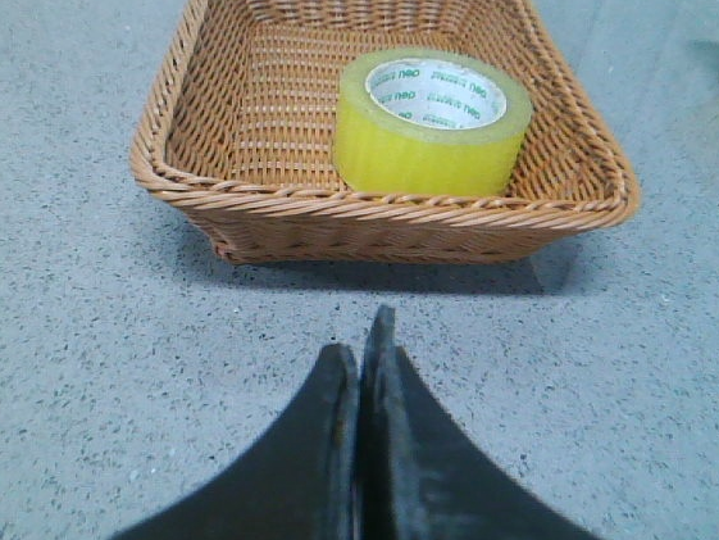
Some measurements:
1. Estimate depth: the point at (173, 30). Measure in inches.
20.5
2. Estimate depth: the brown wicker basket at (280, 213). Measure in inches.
10.5
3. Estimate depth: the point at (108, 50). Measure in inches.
19.1
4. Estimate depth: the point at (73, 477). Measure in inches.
9.5
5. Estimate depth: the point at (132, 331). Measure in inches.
11.5
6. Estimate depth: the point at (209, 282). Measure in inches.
12.6
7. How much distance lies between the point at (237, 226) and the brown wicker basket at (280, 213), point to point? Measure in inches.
1.2
